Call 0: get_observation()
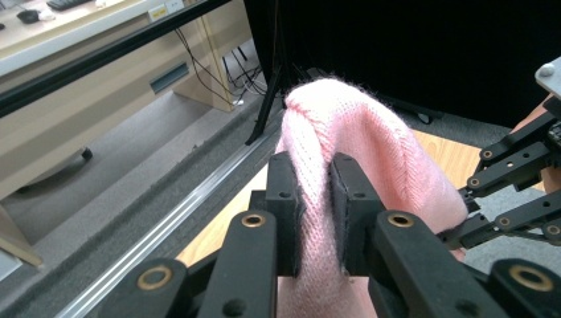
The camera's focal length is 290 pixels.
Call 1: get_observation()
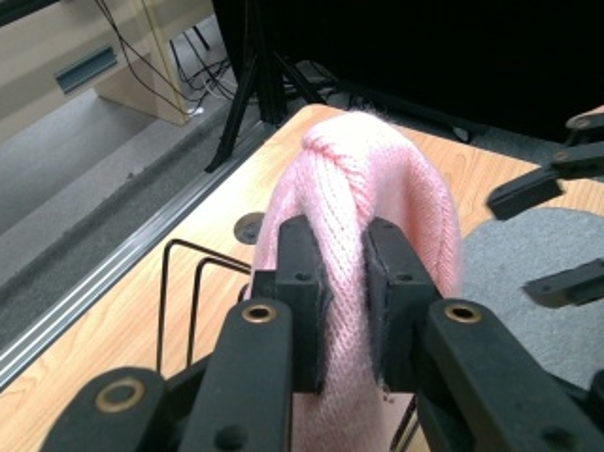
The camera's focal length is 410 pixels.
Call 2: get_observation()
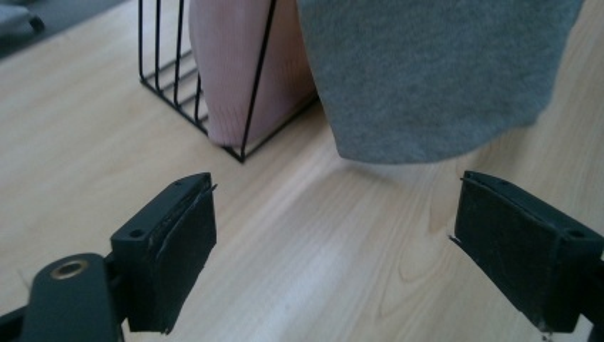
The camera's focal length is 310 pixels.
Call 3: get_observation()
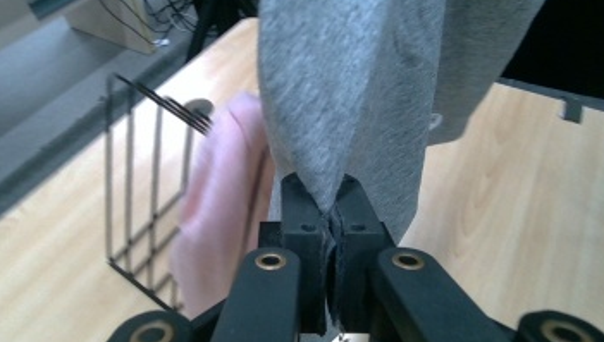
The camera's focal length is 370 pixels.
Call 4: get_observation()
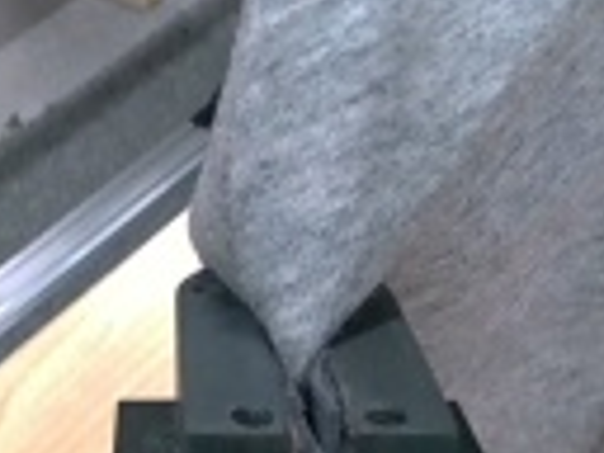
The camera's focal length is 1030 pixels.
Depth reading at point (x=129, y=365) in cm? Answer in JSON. {"value_cm": 42.6}
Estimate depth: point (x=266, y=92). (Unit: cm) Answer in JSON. {"value_cm": 9.7}
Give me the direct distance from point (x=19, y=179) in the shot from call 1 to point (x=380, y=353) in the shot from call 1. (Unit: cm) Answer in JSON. {"value_cm": 180.0}
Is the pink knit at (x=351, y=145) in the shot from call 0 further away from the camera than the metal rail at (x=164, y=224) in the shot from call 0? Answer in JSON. {"value": false}
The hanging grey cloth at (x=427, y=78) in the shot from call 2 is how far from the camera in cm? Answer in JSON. {"value_cm": 17.7}
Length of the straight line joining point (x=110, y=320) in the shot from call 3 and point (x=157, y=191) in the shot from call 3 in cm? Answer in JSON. {"value_cm": 15.3}
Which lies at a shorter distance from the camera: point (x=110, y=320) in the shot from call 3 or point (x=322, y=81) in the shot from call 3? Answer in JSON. {"value": "point (x=322, y=81) in the shot from call 3"}
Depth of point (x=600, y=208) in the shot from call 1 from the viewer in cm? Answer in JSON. {"value_cm": 44.4}
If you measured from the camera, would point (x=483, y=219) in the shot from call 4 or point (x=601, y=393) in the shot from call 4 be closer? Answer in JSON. {"value": "point (x=483, y=219) in the shot from call 4"}
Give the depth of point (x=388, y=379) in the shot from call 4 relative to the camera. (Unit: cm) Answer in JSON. {"value_cm": 8.9}
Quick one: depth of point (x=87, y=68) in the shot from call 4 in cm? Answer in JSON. {"value_cm": 160.3}
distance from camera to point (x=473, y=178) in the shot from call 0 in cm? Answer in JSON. {"value_cm": 20.5}
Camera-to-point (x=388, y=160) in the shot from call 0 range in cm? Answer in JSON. {"value_cm": 13.8}
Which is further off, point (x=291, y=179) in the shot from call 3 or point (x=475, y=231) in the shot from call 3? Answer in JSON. {"value": "point (x=475, y=231) in the shot from call 3"}
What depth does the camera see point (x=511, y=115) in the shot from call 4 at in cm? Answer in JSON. {"value_cm": 11.4}
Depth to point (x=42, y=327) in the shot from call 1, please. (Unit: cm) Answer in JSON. {"value_cm": 109.1}
